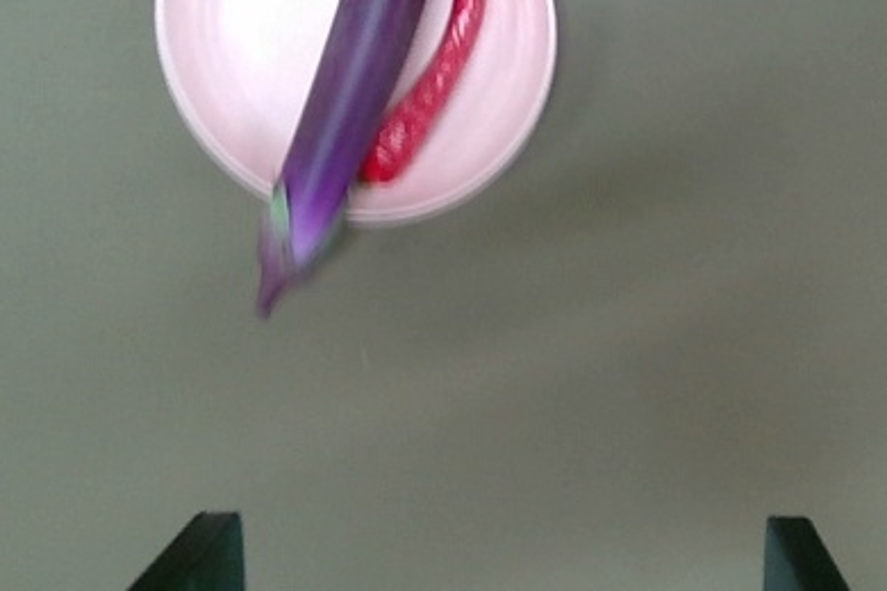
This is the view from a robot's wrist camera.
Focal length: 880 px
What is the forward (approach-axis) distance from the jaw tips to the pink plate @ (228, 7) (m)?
0.295

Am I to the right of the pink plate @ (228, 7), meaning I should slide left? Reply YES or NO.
YES

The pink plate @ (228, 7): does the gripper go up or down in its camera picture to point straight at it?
up

